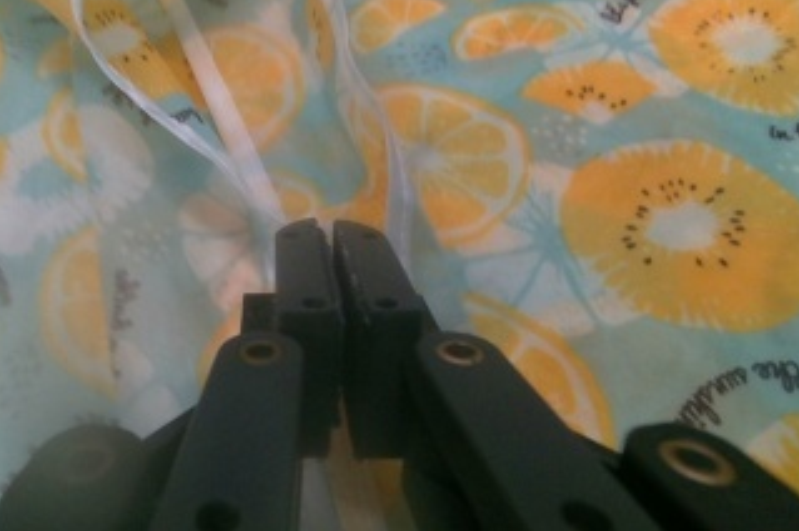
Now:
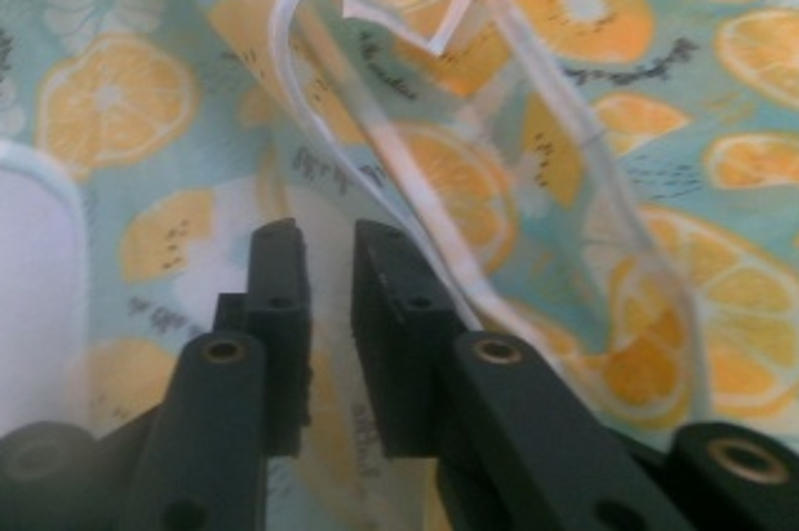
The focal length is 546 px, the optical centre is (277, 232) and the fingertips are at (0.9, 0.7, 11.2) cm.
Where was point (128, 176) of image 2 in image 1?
out of view
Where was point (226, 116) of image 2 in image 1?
[26, 72]
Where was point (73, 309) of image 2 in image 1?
out of view
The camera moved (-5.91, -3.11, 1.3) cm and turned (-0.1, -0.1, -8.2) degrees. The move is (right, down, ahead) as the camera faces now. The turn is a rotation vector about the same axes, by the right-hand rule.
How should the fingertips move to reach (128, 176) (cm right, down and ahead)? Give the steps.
Same point in image 1: out of view, so can't triangulate
Depth by eye ≈ 15.7 cm
Right of the camera = (x - centre x) * depth / focal length = (128 - 277) * 15.7 / 546 = -4.3 cm
Down from the camera = (y - centre y) * depth / focal length = (176 - 232) * 15.7 / 546 = -1.6 cm
Offset = (right, down, depth) - fingertips = (-4.3, -1.6, 15.7) - (0.9, 0.7, 11.2) = (-5.2, -2.3, 4.5) cm
Is that point where the fingertips would close? no
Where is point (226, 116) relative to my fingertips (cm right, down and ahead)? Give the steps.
Same point in image 1: (26, 72)
Lens distortion: small
With the camera's turn undone = (26, 72) rotated by (0.1, 0.1, 8.2) degrees = (52, 37)
Shift in x = 52 - 226 = -174 px
Pixels from centre = 52 - 277 = -225 px
Depth = (focal length * move right - pixels from centre * move ahead) / shift = (546 * (-5.91) - (-225) * 1.3) / (-174) = (-3226.86 - (-292.5)) / (-174) = -2934.36 / (-174) = 16.9 cm
Right of the camera = (x - centre x) * depth / focal length = (226 - 277) * 16.9 / 546 = -1.6 cm
Down from the camera = (y - centre y) * depth / focal length = (116 - 232) * 16.9 / 546 = -3.6 cm
Offset = (right, down, depth) - fingertips = (-1.6, -3.6, 16.9) - (0.9, 0.7, 11.2) = (-2.5, -4.3, 5.7) cm
Is that point where the fingertips would close? no
